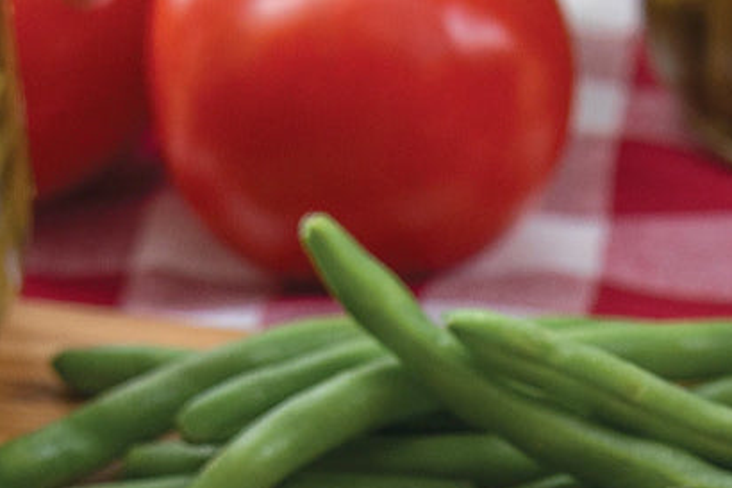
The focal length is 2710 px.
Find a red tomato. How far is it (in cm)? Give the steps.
Pixel: (354, 81)
Edge pixels: (150, 38), (565, 120)
Apparent size = sqrt((565 - 150)^2 + (120 - 38)^2) = 423 px
Real size ≈ 8.1 cm
Depth = focal length * real size / apparent size = 2710 * 8.1 / 423 = 51.9 cm
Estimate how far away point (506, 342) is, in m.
0.424
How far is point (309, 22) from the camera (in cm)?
51.3
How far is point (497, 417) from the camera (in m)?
0.431
